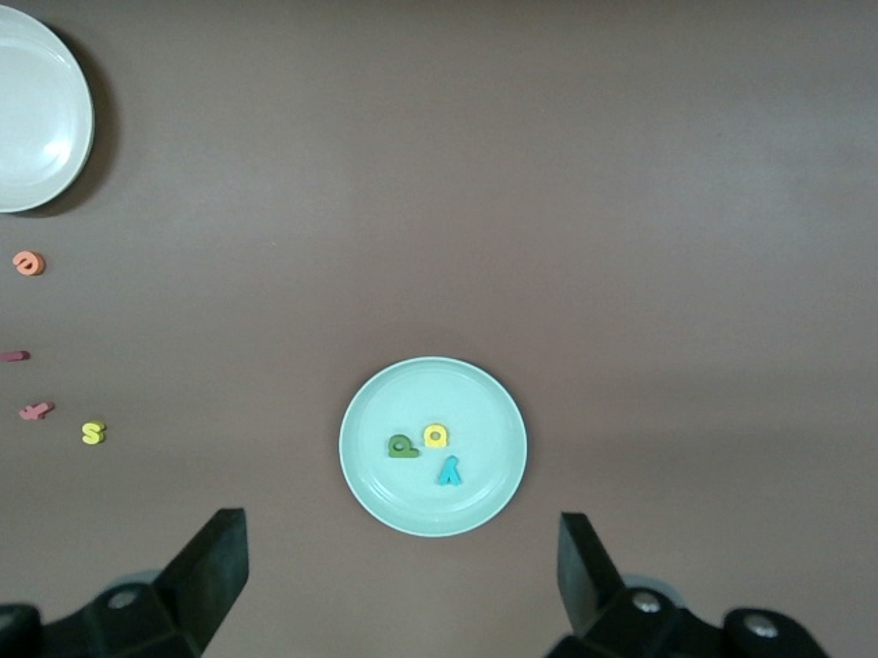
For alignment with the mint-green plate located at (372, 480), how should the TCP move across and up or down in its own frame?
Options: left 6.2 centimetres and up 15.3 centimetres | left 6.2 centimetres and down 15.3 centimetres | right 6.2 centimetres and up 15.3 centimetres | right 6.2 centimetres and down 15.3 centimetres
left 6.2 centimetres and down 15.3 centimetres
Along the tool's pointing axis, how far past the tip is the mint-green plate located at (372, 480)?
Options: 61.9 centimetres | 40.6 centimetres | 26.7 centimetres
40.6 centimetres
